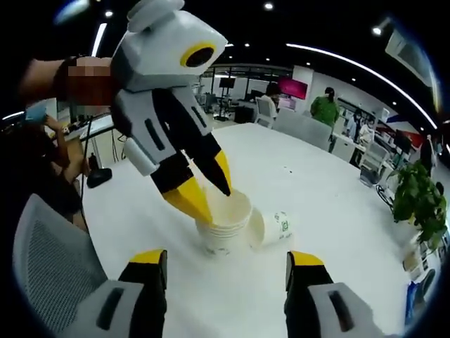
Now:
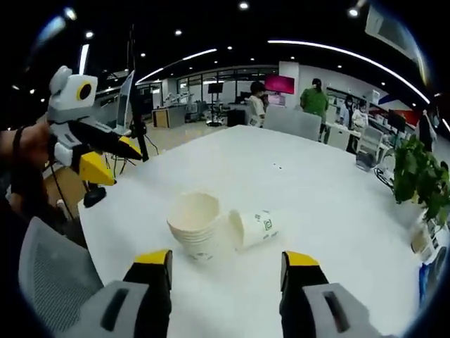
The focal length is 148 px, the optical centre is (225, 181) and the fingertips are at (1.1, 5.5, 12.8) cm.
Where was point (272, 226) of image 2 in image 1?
[288, 227]
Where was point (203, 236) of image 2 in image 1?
[233, 232]
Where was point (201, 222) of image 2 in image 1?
[235, 219]
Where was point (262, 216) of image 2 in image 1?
[280, 217]
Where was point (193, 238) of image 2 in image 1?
[222, 233]
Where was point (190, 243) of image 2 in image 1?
[218, 238]
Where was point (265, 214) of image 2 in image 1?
[283, 215]
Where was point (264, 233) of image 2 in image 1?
[280, 233]
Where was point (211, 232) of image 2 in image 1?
[242, 228]
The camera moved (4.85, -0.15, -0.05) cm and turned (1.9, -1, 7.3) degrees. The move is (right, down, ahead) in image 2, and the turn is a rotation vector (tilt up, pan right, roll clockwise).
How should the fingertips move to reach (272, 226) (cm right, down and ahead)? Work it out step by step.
In image 1: (288, 227)
Lens distortion: too large to triangulate
Estimated depth ~ 23.8 cm
Right of the camera ~ 8.0 cm
Down from the camera ~ 7.8 cm
Offset = (right, down, depth) - fingertips = (8.0, 7.8, 23.8) - (1.1, 5.5, 12.8) = (6.9, 2.3, 11.0) cm
Would the fingertips close on that exact spot? no
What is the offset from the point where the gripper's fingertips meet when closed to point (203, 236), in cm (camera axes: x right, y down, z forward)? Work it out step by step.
In image 1: (233, 232)
Lens distortion: small
Corrected for the turn = (233, 232) rotated by (-1.9, 1, -7.3) degrees = (243, 236)
Shift in x = 243 - 203 = 40 px
Pixels from centre = 243 - 225 = 18 px
Depth = (focal length * move right - pixels from centre * move ahead) / shift = (148 * 4.85 - 18 * (-0.05)) / 40 = (717.8 - (-0.9)) / 40 = 718.7 / 40 = 18.0 cm
Right of the camera ~ -2.9 cm
Down from the camera ~ 7.1 cm
Offset = (right, down, depth) - fingertips = (-2.9, 7.1, 18.0) - (1.1, 5.5, 12.8) = (-4.0, 1.6, 5.2) cm
Would the fingertips close on that exact spot? no
